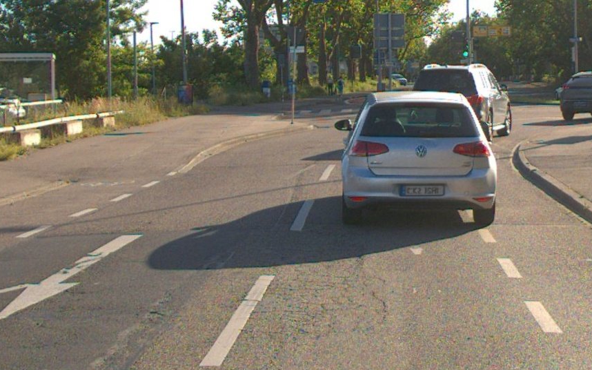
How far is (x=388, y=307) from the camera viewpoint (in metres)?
7.95

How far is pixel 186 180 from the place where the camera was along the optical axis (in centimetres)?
1962

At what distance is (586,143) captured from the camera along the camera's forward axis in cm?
2352

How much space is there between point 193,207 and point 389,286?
6.56 m

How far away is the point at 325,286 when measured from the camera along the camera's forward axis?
8814mm

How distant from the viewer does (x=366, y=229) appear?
1221 cm

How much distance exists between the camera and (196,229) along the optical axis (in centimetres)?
1244

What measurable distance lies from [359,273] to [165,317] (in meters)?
2.08

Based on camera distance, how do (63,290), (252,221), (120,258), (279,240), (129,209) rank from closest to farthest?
(63,290) → (120,258) → (279,240) → (252,221) → (129,209)

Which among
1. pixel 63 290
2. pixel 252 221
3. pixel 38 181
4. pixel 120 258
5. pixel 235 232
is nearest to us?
pixel 63 290

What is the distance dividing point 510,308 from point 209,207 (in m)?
7.50

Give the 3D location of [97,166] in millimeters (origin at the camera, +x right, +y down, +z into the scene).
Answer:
(-3848, -375, 22346)

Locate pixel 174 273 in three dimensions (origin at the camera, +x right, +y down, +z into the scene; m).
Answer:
(-1.00, 0.69, 9.49)

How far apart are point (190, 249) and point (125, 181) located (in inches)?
377

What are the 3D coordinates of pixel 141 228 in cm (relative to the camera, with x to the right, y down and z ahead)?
(-171, 46, 1272)

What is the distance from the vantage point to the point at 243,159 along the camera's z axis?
2372cm

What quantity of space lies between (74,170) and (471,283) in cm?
1425

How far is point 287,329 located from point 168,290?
5.60 ft

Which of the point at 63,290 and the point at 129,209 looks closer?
the point at 63,290

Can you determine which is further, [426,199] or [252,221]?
[252,221]

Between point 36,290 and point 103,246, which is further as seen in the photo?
point 103,246

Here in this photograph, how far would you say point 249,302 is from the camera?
810cm

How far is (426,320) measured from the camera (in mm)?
7355
